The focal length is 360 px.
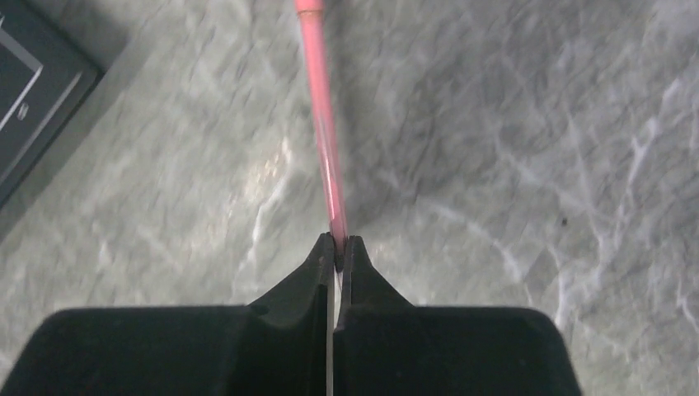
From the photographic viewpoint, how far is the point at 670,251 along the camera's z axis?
0.524 ft

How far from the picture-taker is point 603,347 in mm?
179

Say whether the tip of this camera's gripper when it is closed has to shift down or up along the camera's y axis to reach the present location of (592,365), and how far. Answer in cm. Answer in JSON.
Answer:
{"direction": "down", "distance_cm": 6.9}

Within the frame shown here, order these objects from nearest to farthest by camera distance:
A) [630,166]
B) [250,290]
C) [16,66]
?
[16,66] → [630,166] → [250,290]

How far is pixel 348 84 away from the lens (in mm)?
141

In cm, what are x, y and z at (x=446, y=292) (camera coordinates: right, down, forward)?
(4.3, 4.6, 17.1)

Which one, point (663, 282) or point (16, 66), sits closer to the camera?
point (16, 66)

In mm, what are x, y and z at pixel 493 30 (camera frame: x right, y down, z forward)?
(51, -62, 133)

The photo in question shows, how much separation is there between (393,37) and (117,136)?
123 mm

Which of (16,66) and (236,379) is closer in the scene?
(236,379)

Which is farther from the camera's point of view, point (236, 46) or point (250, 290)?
point (250, 290)

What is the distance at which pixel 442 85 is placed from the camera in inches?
5.51

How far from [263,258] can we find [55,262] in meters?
0.105

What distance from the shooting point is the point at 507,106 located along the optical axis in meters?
0.142

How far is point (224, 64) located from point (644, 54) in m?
0.161

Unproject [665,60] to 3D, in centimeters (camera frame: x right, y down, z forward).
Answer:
(11.7, -5.1, 13.4)

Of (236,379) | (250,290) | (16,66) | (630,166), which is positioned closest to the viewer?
(236,379)

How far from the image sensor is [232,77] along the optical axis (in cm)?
14.2

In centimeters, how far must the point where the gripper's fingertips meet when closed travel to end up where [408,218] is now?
3.2

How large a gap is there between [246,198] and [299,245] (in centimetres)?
3.2

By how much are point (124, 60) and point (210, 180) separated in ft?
0.188

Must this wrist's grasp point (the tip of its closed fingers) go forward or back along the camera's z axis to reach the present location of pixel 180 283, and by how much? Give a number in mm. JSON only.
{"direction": "forward", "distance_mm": 27}

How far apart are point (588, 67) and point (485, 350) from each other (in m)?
0.145

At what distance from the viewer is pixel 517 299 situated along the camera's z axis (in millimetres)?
171

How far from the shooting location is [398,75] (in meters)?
0.139

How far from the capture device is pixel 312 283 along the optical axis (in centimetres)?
9.1

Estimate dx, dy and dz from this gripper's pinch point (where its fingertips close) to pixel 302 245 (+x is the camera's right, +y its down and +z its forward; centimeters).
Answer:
(-1.9, 0.4, 1.7)
